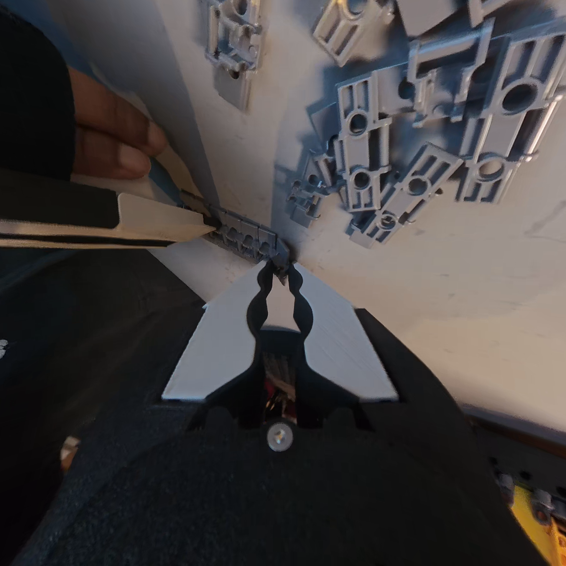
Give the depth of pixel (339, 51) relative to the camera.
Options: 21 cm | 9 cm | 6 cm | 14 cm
6 cm
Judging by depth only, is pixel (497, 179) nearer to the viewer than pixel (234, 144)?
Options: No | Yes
Yes
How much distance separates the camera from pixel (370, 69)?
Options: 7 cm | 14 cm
7 cm
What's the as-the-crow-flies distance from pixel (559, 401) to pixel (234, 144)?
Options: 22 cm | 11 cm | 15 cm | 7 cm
22 cm
